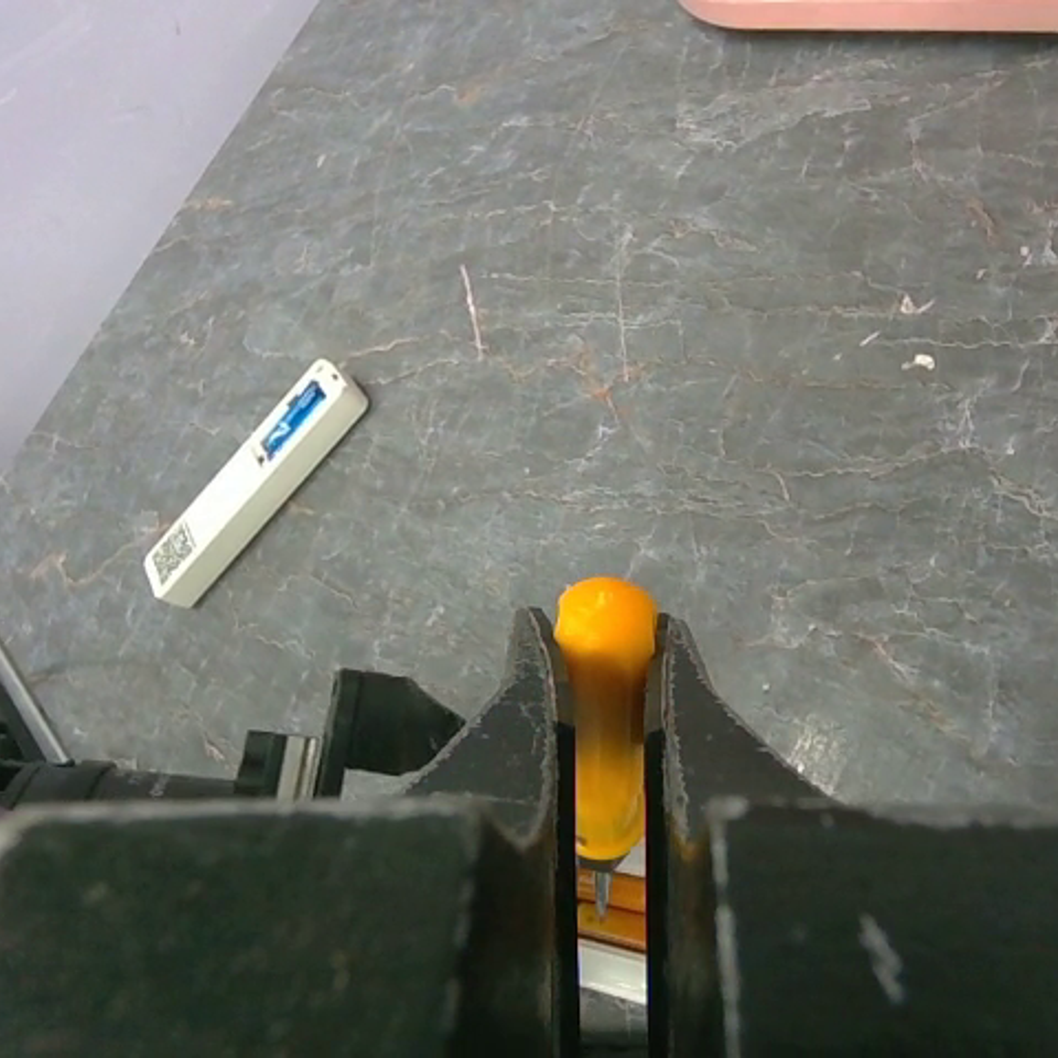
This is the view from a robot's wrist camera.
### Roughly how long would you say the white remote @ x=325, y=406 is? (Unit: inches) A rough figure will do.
6 inches

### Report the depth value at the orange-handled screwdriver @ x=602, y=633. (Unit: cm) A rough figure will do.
12 centimeters

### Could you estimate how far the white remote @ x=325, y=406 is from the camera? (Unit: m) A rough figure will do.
0.43 meters

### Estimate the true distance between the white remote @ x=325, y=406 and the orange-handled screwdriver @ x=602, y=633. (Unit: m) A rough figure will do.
0.35 meters

